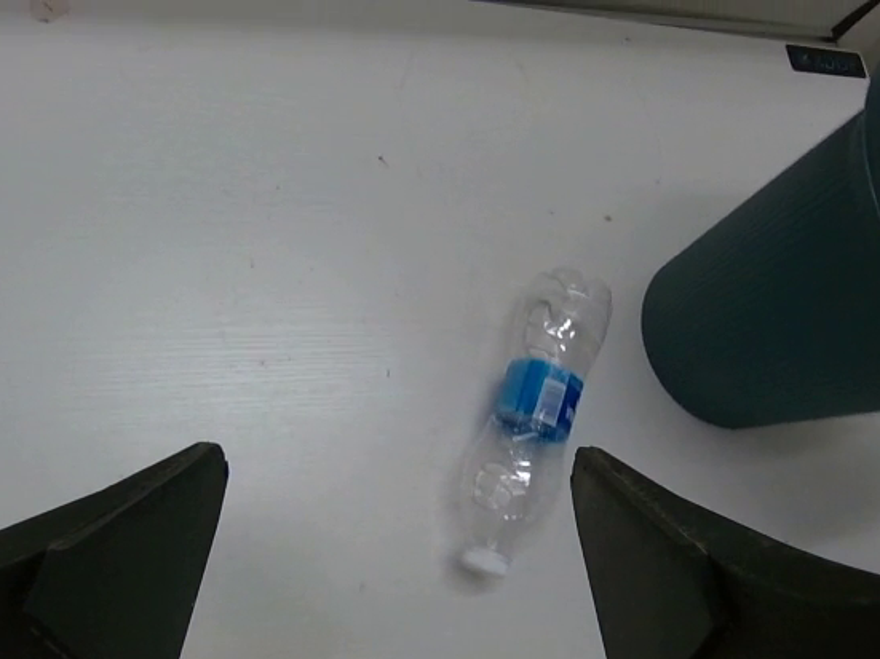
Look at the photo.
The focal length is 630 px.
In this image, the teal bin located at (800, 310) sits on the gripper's right.
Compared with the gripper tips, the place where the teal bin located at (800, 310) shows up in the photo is higher.
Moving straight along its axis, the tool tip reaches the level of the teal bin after 19 cm.
